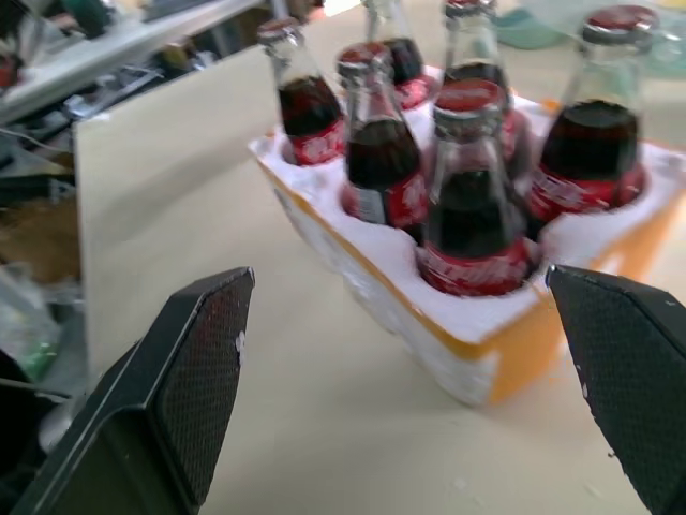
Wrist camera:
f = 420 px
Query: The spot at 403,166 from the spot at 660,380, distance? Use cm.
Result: It comes to 17.0cm.
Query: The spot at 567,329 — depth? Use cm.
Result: It's about 9.5cm away.
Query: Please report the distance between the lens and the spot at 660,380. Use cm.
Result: That's 6.5cm.
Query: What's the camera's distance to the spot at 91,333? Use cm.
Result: The spot at 91,333 sits about 38.0cm away.
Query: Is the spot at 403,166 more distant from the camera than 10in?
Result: nope
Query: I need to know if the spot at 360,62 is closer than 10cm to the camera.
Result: nope
